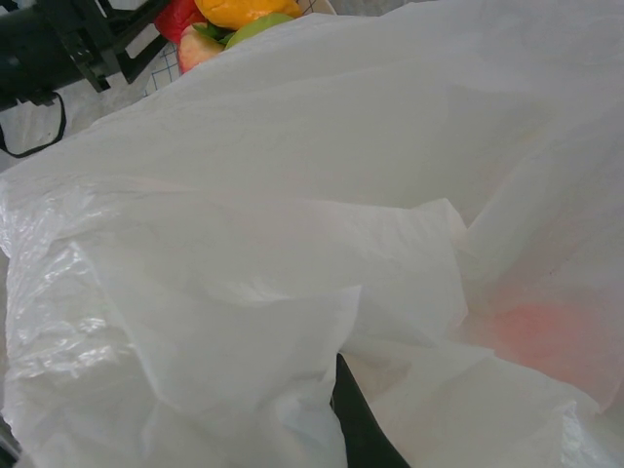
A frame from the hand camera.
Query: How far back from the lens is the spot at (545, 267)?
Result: 17.8 centimetres
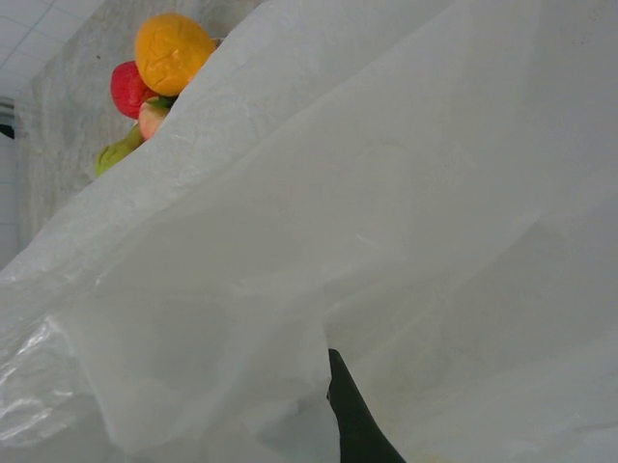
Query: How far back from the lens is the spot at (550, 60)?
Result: 20.1 centimetres
